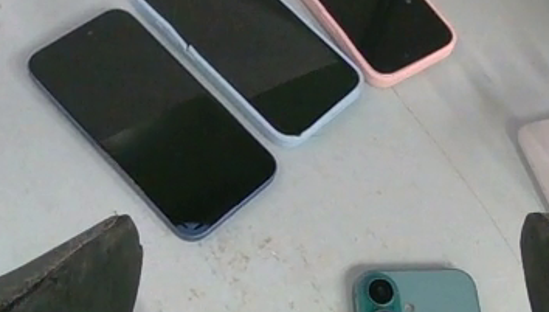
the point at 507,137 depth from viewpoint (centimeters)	42.6
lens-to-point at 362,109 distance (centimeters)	42.0
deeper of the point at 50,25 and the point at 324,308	point at 50,25
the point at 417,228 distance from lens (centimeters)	38.6
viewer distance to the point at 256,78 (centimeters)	40.7
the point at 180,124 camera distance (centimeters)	38.7
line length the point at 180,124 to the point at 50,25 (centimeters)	10.6
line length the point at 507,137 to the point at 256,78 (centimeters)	16.8
